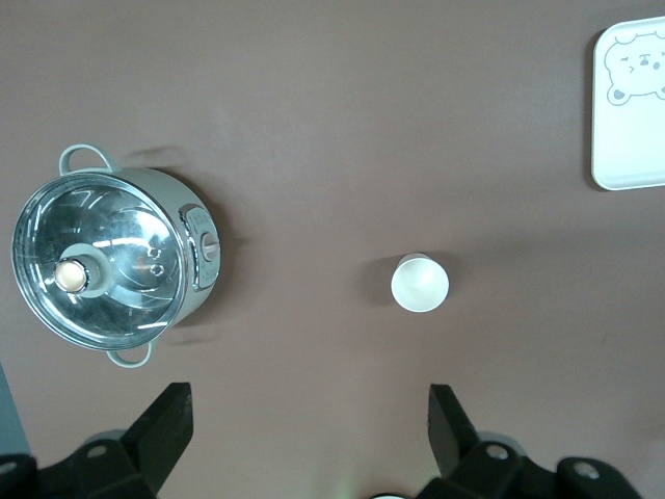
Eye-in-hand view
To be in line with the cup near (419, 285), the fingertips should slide 12 centimeters to the right.
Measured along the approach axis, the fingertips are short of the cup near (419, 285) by 39 centimeters.
